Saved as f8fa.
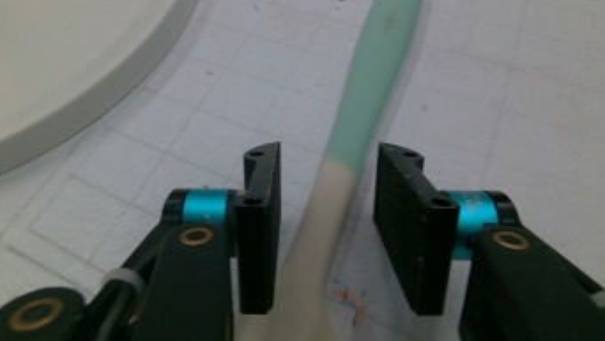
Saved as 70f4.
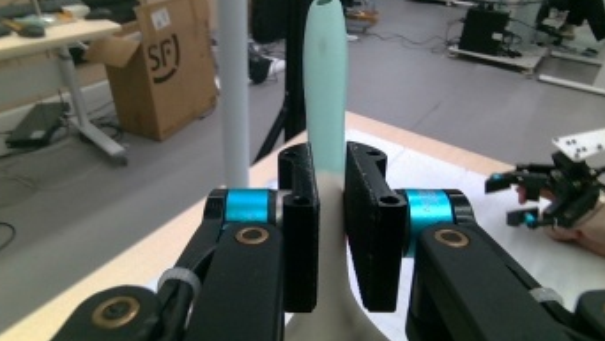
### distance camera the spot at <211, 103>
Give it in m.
2.337

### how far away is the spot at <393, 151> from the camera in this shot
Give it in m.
0.798

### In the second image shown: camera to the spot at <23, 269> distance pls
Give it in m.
1.271

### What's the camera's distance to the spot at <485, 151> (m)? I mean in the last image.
2.094

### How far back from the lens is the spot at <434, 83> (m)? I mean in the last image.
2.867

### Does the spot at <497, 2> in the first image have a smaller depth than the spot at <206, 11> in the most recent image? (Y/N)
Y.

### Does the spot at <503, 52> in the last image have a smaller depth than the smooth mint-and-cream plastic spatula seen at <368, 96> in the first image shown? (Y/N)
N.

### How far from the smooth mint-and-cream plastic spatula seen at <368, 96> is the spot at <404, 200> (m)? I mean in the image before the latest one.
0.058

